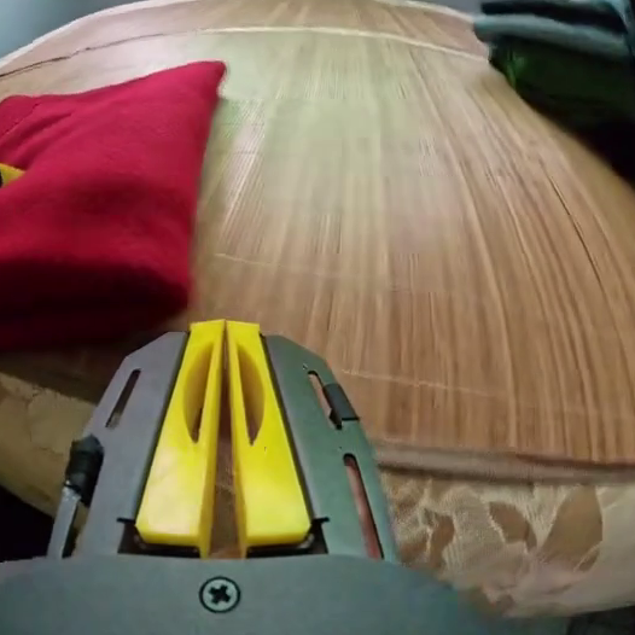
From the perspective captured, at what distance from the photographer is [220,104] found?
401 mm

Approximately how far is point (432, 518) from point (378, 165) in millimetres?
318

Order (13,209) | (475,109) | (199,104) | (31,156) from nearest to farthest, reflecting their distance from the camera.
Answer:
(13,209) → (31,156) → (199,104) → (475,109)

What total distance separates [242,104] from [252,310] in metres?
0.339

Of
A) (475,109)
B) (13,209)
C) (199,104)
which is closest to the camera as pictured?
(13,209)

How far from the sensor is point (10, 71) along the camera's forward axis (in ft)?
2.024

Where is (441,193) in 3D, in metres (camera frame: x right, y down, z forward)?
(0.129, -0.123, 0.326)

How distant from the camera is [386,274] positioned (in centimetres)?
25.9

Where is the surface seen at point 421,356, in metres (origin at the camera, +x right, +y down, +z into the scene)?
(0.070, 0.025, 0.222)

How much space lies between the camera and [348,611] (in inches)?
1.69

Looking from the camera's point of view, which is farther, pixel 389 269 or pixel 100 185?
pixel 389 269

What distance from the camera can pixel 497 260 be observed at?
284 mm

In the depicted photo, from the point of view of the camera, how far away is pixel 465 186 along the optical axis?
34.1 centimetres

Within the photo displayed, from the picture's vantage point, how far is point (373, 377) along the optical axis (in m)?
0.211

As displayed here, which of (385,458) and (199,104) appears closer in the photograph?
(385,458)

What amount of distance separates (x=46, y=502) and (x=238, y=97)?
20.63 inches

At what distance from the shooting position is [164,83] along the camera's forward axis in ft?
0.964

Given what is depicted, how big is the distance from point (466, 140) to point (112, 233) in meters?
0.441

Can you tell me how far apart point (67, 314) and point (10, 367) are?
7.5cm

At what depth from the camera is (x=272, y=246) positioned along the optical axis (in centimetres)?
26.3

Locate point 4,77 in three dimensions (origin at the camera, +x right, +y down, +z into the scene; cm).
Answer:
(-91.9, -82.4, 59.2)

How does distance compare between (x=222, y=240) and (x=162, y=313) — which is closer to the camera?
(x=162, y=313)

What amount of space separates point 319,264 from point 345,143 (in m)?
0.193
